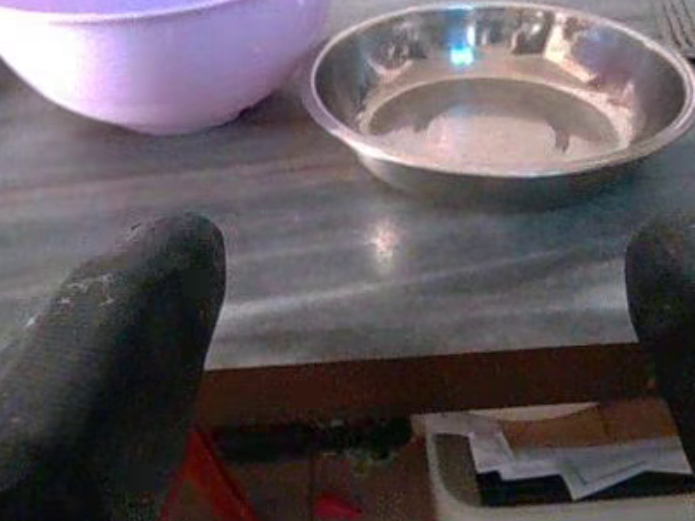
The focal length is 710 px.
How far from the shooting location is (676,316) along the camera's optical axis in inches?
3.42

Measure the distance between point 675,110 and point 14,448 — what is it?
0.814 feet

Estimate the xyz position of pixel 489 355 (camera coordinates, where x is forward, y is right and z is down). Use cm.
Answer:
(21.1, 4.2, 2.8)

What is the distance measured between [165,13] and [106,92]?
44 millimetres

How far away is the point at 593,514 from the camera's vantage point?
70.8 centimetres

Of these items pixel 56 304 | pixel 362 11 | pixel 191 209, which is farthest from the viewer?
pixel 362 11

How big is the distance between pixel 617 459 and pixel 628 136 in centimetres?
50.5

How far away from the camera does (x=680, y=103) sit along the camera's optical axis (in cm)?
24.4

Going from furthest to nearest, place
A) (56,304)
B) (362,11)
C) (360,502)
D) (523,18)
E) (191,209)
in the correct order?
(360,502) > (362,11) > (523,18) > (191,209) > (56,304)

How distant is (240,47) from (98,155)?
0.081 m

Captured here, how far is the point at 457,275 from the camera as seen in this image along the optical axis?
21.7 cm

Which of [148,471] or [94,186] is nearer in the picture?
[148,471]

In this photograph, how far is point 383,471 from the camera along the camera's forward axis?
3.063ft

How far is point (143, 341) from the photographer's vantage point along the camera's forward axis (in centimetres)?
7.3

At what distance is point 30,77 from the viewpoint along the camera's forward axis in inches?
10.11

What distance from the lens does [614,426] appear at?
2.282ft

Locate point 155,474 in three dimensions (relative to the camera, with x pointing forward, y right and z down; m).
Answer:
(0.078, -0.021, 0.023)

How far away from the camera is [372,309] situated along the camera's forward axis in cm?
20.9

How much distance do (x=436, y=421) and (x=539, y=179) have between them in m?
0.563

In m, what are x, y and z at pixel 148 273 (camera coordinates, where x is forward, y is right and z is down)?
(0.079, -0.022, 0.001)

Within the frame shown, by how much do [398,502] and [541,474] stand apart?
270 millimetres

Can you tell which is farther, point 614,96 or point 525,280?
point 614,96
